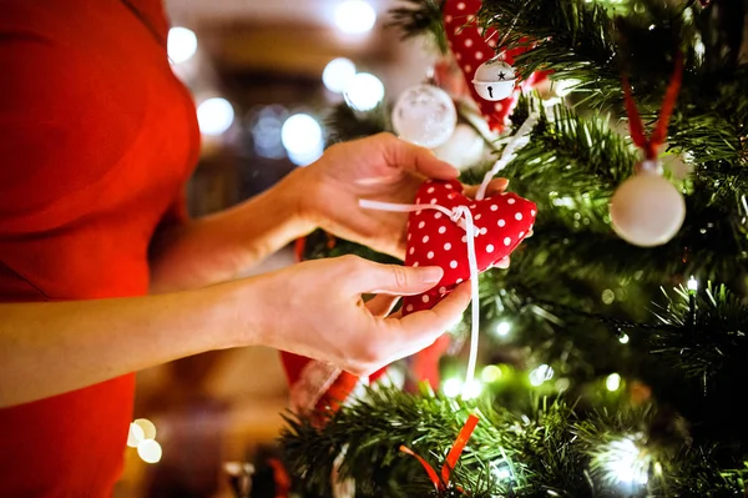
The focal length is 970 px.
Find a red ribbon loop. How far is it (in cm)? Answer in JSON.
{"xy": [662, 116], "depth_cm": 61.1}
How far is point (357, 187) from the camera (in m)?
0.871
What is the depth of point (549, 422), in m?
0.740
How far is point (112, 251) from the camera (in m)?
0.815
